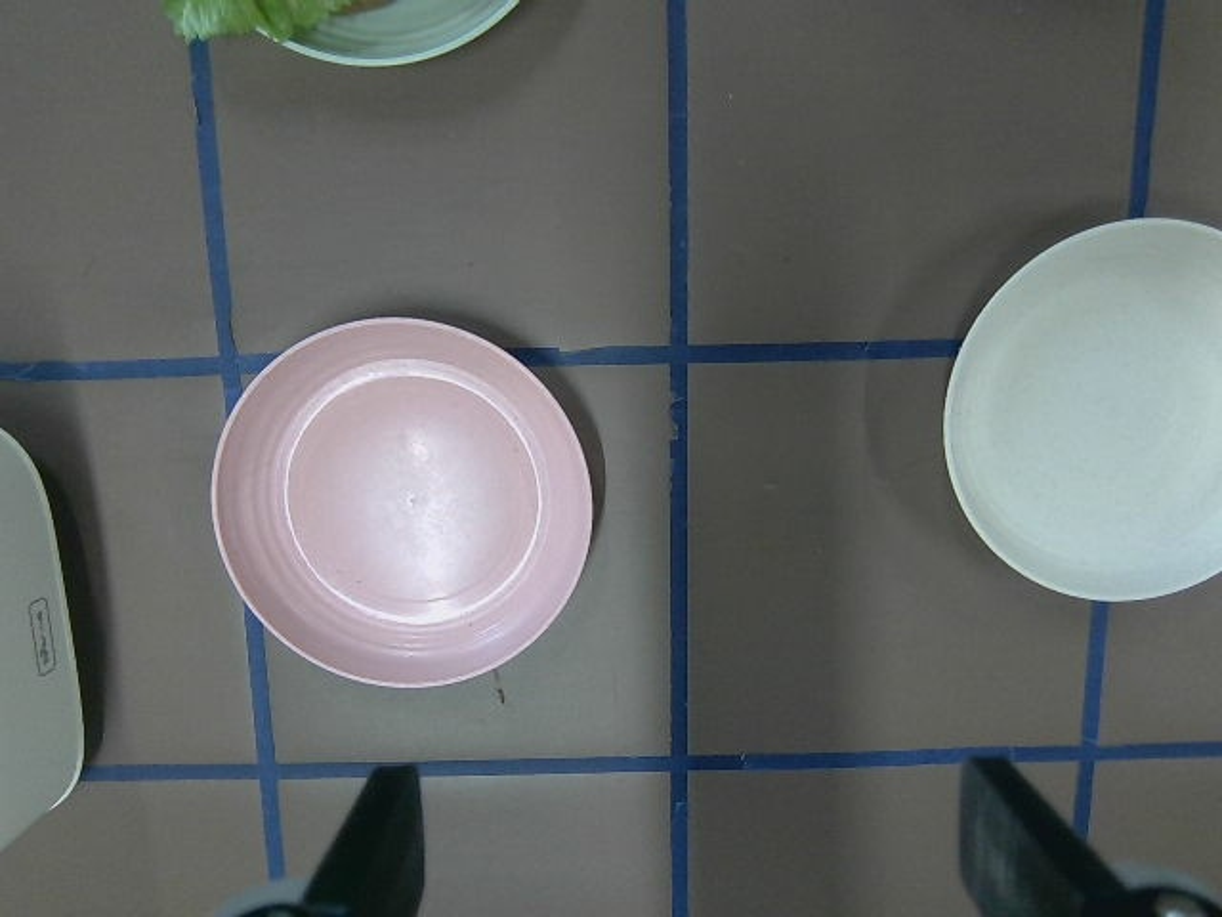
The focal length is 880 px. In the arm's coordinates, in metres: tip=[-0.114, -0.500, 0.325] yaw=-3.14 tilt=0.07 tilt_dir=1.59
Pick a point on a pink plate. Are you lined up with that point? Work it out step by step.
Pink plate: at (401, 501)
Where the gripper would land: (638, 457)
Gap right in the image ≈ -0.132 m
Gap up in the image ≈ -0.023 m
Image right, in the arm's axes = (cos(yaw), sin(yaw)) = (cos(-3.14), sin(-3.14)) = (-1.000, -0.002)
Image up, in the arm's axes = (-sin(yaw), cos(yaw)) = (0.002, -1.000)
Move = gap right × image right + gap up × image up = -0.132 × (-1.000, -0.002) + (-0.023) × (0.002, -1.000) = (0.132, 0.023) m
New position = tip + move = (-0.114, -0.500) + (0.132, 0.023) = (0.018, -0.477) m
Distance to move = √(0.132² + 0.023²) = 0.134 m
Lined up (within 0.02 m)? 0.134 ≥ 0.02, so no
